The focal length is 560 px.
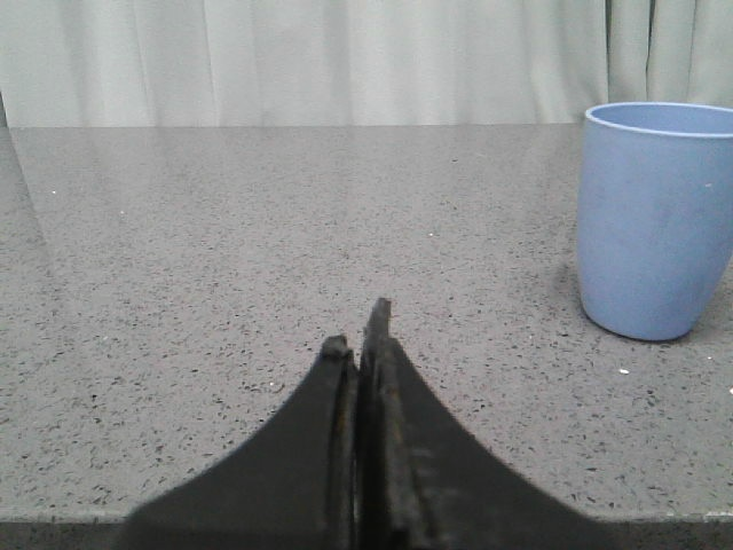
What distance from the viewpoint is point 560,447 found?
8.46 inches

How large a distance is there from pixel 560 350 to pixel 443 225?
0.171 metres

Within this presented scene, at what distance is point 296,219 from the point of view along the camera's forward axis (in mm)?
445

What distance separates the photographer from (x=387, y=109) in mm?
763

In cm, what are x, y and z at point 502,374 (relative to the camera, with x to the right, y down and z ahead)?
(6.2, 5.7, 25.7)

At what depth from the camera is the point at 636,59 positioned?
726 millimetres

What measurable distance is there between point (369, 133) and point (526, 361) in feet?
1.674

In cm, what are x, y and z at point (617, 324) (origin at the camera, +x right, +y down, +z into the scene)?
(12.6, 3.8, 28.4)

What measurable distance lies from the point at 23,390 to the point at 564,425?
9.17 inches

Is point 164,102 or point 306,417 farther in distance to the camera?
point 164,102

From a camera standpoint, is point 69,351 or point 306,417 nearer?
point 306,417

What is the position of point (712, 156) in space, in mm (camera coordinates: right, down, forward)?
(140, -38, 229)

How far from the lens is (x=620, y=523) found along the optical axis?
185 millimetres

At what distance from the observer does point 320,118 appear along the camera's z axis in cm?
76.6

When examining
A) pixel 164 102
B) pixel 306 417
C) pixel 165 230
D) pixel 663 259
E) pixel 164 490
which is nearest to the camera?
pixel 306 417

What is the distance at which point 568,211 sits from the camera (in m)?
0.452

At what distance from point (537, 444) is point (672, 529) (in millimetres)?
50

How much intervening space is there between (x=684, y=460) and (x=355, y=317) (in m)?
0.161

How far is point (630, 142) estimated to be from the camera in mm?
240

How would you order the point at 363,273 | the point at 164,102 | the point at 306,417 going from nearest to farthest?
the point at 306,417, the point at 363,273, the point at 164,102

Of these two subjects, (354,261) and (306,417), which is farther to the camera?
(354,261)

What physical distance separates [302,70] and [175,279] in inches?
18.22

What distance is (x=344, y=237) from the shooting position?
40.9 centimetres
